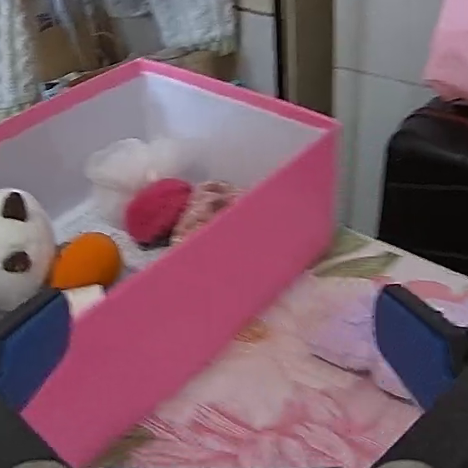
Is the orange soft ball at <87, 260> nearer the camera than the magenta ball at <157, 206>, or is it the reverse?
The orange soft ball.
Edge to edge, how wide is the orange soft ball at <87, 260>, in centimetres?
4.7 cm.
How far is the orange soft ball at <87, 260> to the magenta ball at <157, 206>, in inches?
3.2 in.
